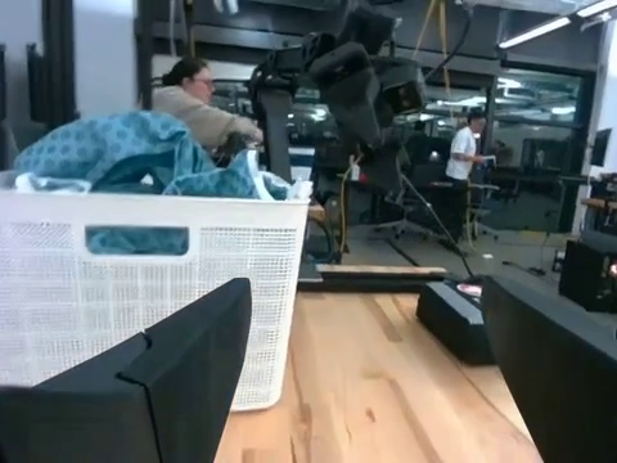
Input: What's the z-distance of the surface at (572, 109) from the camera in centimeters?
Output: Approx. 499 cm
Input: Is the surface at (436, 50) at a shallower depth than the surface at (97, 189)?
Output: Nope
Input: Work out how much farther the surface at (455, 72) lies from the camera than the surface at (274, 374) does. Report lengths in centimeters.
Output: Approx. 452 cm
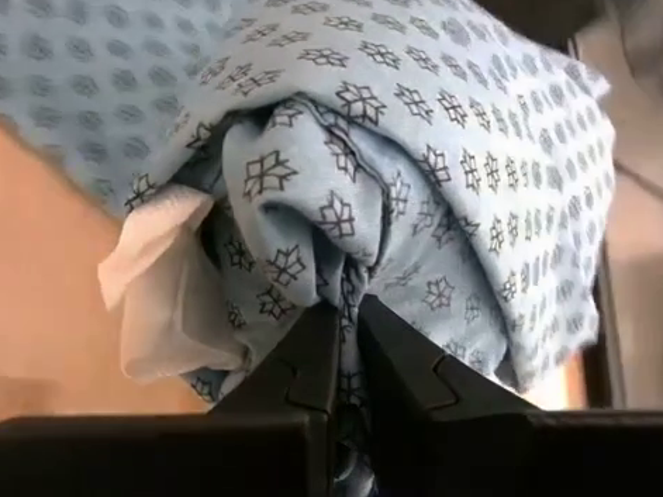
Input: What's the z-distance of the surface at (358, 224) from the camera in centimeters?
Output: Approx. 9 cm
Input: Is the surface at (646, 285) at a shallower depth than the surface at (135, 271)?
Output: Nope
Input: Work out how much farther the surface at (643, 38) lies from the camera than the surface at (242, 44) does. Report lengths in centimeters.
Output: Approx. 287 cm
